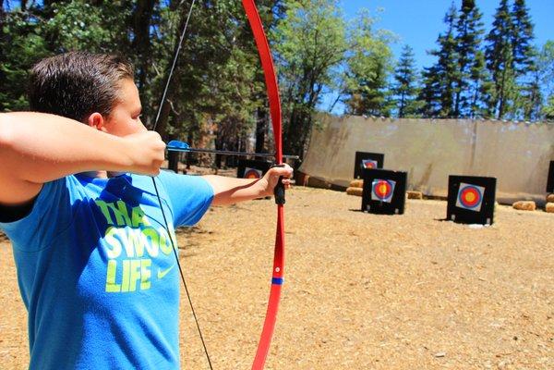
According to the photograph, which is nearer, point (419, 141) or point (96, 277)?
point (96, 277)

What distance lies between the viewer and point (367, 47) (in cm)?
1445

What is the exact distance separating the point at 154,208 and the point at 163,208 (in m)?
0.04

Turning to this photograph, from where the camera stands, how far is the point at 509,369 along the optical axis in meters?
2.76

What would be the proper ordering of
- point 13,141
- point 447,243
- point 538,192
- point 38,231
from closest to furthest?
1. point 13,141
2. point 38,231
3. point 447,243
4. point 538,192

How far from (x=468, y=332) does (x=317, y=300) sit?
1.13 m

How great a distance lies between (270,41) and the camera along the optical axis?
1405 centimetres

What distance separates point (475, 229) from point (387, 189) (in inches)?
71.1

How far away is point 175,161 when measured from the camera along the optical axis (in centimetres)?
341

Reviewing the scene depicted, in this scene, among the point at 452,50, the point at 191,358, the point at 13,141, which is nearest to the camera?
the point at 13,141

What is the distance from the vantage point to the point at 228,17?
6789mm

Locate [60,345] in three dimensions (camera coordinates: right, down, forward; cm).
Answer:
(-39, 29, 87)

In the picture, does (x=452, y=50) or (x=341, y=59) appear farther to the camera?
(x=452, y=50)

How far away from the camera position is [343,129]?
44.0ft

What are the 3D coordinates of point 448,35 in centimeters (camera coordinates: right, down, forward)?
(1126, -980, 3162)

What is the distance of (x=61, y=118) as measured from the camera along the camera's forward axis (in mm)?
664

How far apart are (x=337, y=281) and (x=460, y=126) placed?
8876mm

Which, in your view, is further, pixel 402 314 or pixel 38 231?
pixel 402 314

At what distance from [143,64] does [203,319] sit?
450cm

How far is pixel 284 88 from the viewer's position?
1491 cm

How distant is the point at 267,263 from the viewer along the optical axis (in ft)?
15.5

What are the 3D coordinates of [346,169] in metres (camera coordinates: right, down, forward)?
(1.92, -0.42, 13.27)

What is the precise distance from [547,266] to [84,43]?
18.2 feet
